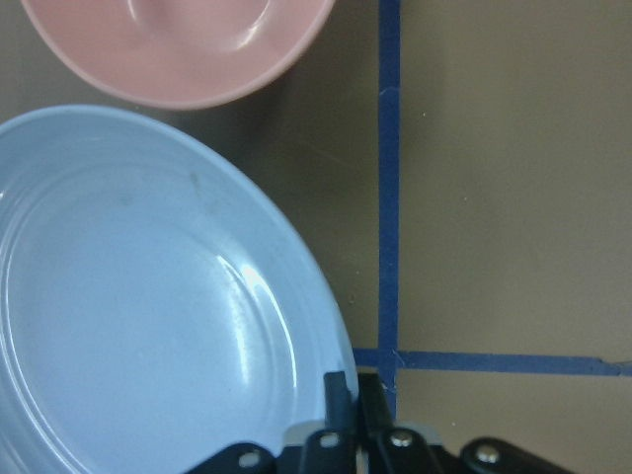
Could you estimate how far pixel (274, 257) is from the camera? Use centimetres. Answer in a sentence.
Relative to the camera, pixel (274, 257) sits at a depth of 15.8 centimetres.
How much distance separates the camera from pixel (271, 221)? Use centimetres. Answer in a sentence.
Pixel (271, 221) sits 15.2 centimetres from the camera.
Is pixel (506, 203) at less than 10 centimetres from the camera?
Nope.
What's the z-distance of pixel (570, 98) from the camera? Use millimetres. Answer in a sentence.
The camera sees pixel (570, 98) at a depth of 212 millimetres.
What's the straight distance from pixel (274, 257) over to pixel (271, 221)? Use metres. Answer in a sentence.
A string stretched from pixel (274, 257) to pixel (271, 221) would measure 0.014 metres.
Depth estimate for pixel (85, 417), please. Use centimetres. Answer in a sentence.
Measured from the camera, pixel (85, 417) is 19.5 centimetres away.
